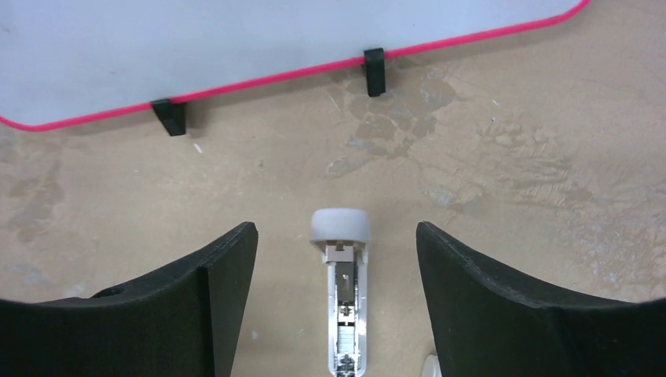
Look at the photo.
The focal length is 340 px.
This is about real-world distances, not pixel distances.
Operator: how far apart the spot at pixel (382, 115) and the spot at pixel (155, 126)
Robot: 18.2 cm.
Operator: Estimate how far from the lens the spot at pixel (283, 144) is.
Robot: 26.8 cm.
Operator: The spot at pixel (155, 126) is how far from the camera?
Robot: 27.3 cm.
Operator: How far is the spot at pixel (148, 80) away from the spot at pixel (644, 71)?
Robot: 35.7 cm.
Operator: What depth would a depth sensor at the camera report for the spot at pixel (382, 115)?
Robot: 26.3 cm.
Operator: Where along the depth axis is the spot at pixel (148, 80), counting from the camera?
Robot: 22.8 cm.
